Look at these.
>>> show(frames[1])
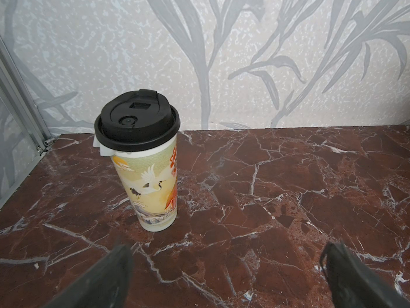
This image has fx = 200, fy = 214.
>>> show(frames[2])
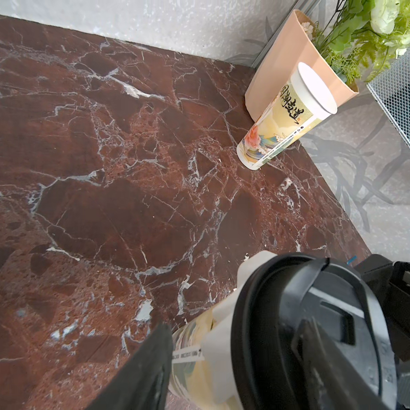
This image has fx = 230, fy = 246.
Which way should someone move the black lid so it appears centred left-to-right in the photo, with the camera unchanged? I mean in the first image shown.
right
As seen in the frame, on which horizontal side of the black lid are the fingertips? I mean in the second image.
left
